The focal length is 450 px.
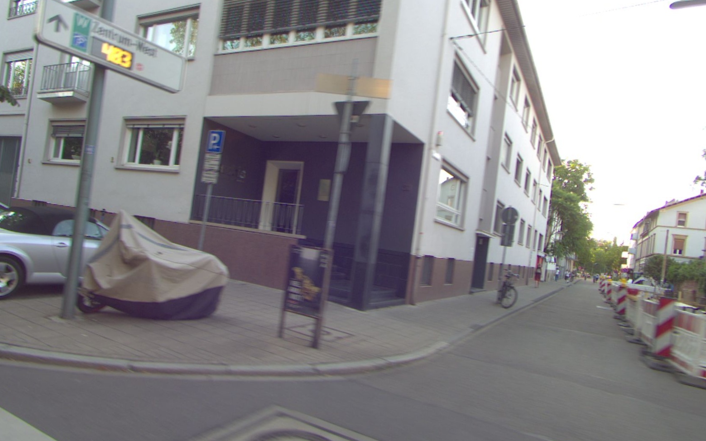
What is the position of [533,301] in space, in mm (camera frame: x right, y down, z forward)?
(8161, 3558, 20512)

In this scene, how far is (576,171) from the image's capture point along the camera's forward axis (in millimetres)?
59617

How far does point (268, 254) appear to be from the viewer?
10494 millimetres

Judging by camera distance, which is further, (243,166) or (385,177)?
(243,166)

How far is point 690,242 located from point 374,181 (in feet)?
213

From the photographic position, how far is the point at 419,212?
38.6 ft

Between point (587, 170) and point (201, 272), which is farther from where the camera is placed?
point (587, 170)

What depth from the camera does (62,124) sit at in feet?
49.8

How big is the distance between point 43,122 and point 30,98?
153 cm

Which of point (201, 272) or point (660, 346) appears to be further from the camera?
point (660, 346)

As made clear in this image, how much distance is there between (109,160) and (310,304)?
10.9 meters

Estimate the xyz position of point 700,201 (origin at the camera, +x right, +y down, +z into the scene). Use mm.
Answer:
(43902, -2260, 58617)

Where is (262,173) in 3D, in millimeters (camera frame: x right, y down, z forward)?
(-2851, -1436, 14063)

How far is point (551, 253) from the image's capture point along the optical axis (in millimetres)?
45082

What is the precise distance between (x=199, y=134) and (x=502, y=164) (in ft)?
45.5

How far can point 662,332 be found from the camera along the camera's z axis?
27.4 feet

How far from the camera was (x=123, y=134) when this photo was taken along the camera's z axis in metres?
13.6

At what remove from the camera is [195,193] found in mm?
11912

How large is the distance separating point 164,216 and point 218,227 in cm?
208

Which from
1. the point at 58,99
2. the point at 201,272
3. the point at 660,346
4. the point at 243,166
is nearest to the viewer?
the point at 201,272

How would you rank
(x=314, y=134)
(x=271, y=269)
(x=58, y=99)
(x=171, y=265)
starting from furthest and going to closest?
(x=58, y=99) → (x=314, y=134) → (x=271, y=269) → (x=171, y=265)

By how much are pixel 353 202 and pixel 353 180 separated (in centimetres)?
58

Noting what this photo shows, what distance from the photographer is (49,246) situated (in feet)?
22.3
